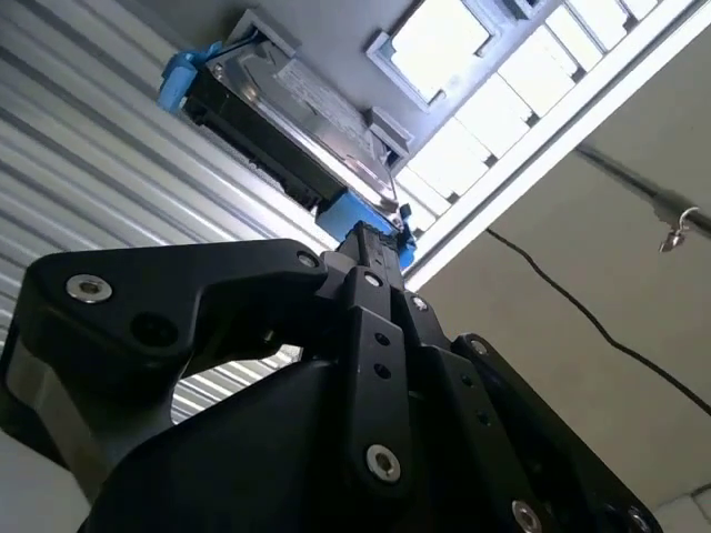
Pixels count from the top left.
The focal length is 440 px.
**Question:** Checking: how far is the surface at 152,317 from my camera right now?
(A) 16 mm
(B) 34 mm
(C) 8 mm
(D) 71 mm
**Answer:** D

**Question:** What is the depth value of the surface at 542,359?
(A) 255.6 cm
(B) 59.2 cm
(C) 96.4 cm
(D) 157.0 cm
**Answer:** D

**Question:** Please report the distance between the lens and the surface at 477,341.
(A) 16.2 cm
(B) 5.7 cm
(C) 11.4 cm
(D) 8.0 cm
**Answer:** C

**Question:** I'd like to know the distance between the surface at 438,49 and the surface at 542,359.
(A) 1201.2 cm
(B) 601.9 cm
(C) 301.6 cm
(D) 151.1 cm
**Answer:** D

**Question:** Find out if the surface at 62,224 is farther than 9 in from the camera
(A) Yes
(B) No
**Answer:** A

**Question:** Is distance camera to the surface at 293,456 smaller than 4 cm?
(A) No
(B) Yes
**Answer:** A

